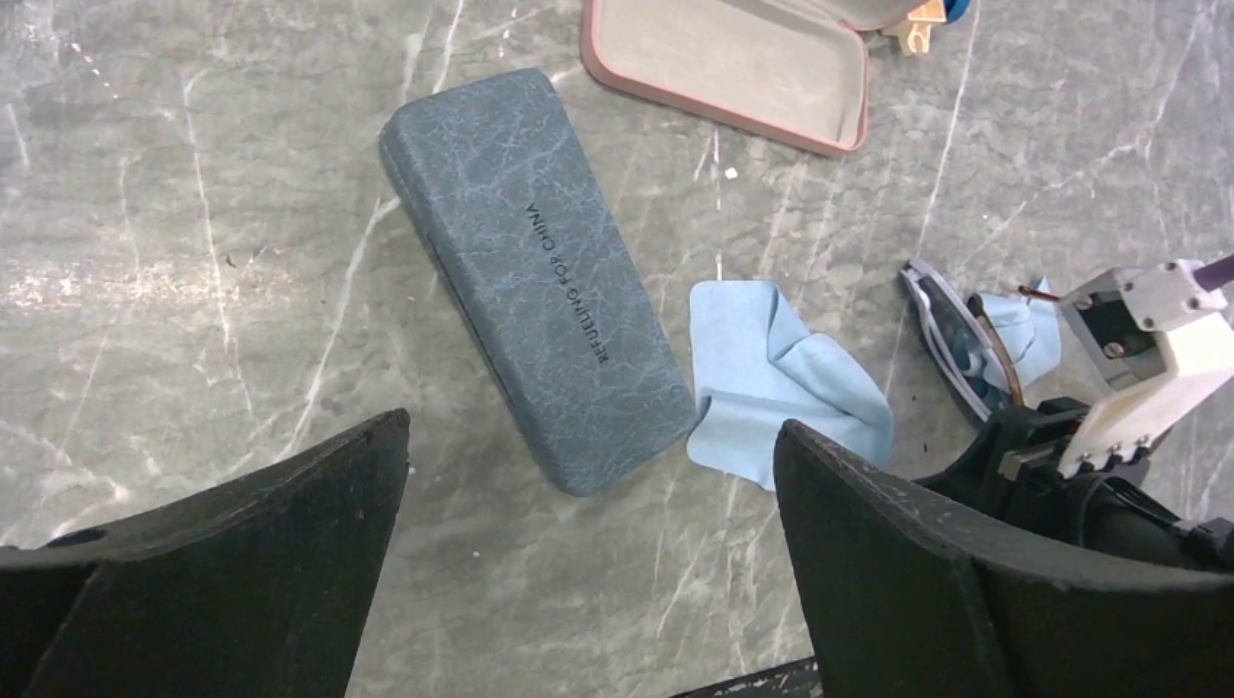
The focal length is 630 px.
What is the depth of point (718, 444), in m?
0.311
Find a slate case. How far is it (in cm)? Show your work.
Location: (482, 151)
Edge pixels: (452, 90), (629, 470)
Apparent span = √((629 - 452)² + (470 - 90)²) = 419 px
Real span ≈ 15.8 cm
Depth = focal length · real span / apparent span = 630 · 15.8 / 419 = 23.8 cm
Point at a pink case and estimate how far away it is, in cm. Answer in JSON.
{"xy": [755, 64], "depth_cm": 32.7}
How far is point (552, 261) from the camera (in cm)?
23.9
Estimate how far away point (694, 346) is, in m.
0.307
